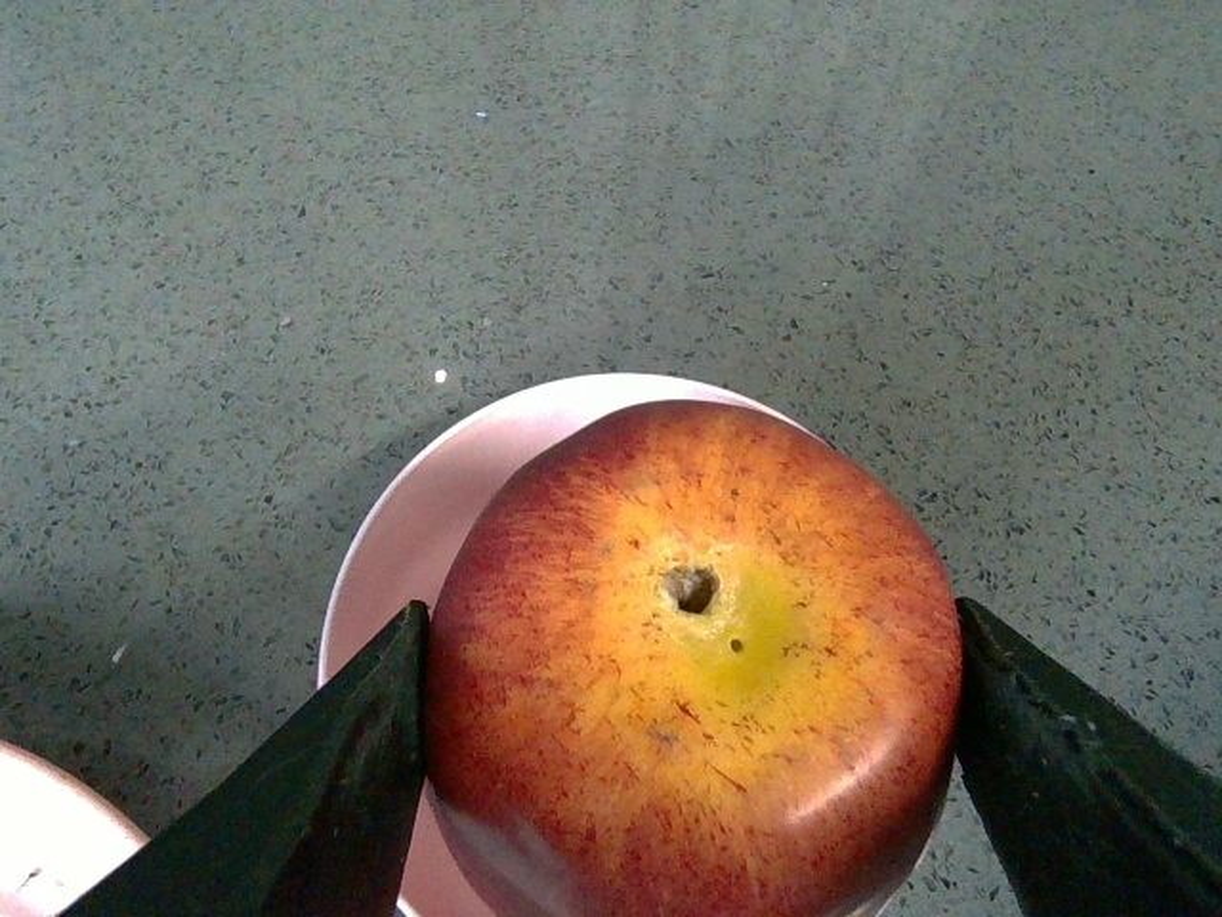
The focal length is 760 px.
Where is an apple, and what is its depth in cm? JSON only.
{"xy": [694, 667], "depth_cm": 8.0}
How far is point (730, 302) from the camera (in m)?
0.239
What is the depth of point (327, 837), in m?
0.066
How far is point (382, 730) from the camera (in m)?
0.076
